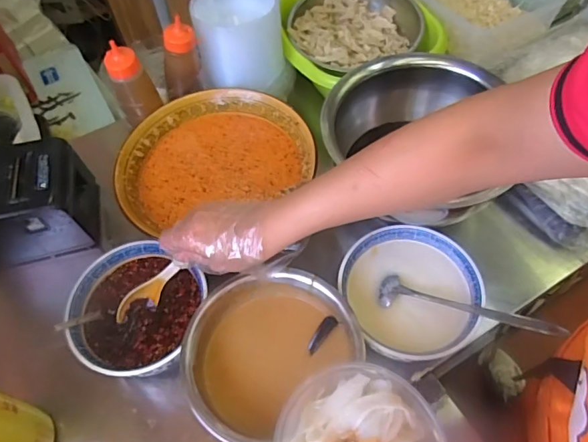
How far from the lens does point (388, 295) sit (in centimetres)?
61.9

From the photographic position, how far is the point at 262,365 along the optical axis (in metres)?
0.585

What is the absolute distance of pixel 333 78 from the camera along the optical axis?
0.764m

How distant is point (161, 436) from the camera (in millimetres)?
597

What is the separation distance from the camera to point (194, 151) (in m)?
0.744

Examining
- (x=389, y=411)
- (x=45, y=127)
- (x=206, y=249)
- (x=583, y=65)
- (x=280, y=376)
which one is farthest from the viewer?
(x=45, y=127)

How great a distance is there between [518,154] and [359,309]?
308 millimetres

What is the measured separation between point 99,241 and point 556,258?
2.333ft

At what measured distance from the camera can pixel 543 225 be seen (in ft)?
2.311

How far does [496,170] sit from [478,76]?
1.142ft

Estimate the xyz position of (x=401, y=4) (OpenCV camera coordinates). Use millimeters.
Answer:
(206, -414, 877)

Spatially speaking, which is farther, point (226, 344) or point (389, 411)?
point (226, 344)

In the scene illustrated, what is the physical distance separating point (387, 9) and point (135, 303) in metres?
0.705

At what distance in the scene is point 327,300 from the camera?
594 mm

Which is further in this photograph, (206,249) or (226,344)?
(226,344)

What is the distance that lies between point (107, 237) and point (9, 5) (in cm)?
92.7

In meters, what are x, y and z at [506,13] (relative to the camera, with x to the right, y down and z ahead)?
(0.421, -0.413, 0.914)

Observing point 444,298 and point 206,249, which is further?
point 444,298

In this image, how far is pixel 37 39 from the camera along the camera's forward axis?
131.5cm

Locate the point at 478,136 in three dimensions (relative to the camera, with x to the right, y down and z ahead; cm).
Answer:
(15.4, -7.1, 38.8)

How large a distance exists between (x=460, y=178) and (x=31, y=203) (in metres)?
0.565

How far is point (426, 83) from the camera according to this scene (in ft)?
2.437

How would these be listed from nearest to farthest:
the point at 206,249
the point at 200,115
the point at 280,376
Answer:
the point at 206,249 → the point at 280,376 → the point at 200,115
